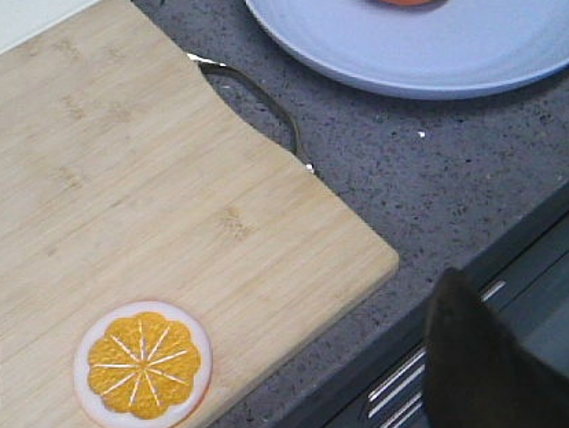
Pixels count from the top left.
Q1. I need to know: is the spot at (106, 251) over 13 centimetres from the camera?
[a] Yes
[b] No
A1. a

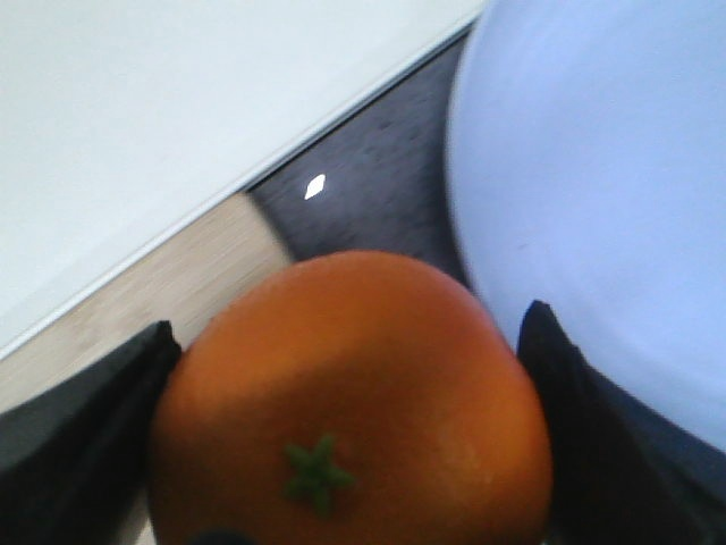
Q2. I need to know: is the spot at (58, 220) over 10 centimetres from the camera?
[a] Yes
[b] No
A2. a

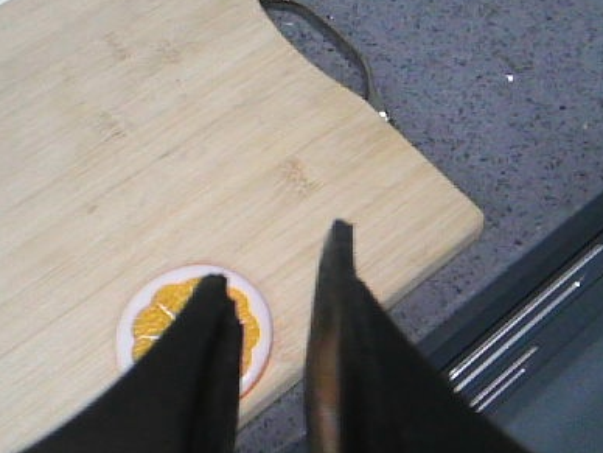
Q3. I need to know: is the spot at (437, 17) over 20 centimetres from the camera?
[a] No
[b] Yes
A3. b

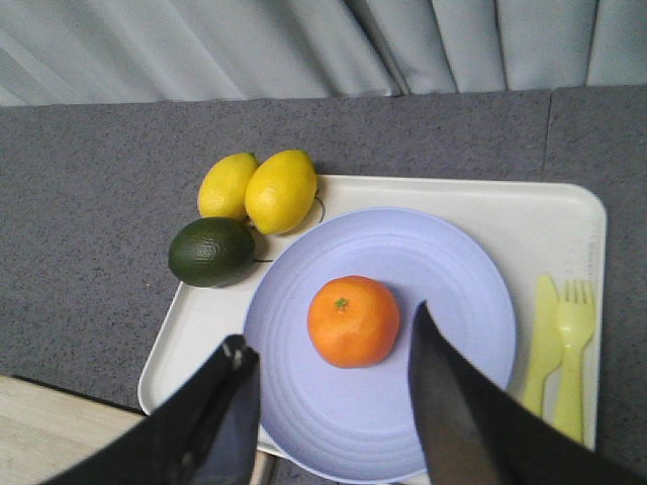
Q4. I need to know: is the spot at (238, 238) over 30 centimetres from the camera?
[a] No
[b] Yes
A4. b

